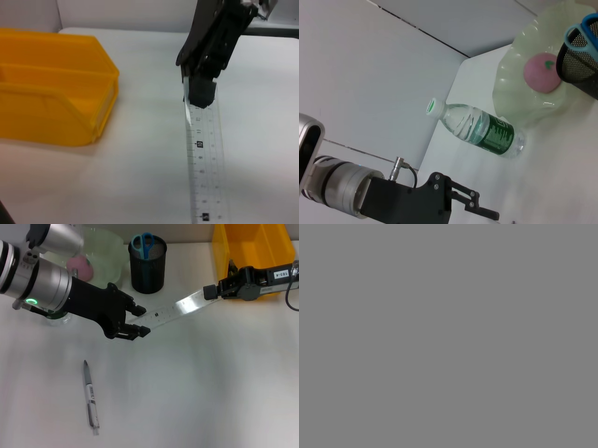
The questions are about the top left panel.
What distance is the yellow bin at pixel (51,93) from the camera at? ~34.6 cm
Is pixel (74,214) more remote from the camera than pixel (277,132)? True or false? false
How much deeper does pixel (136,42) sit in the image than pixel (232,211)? ~32.7 cm
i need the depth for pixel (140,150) ~41.6 cm
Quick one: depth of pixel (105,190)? ~36.8 cm
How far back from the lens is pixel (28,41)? ~45.2 cm
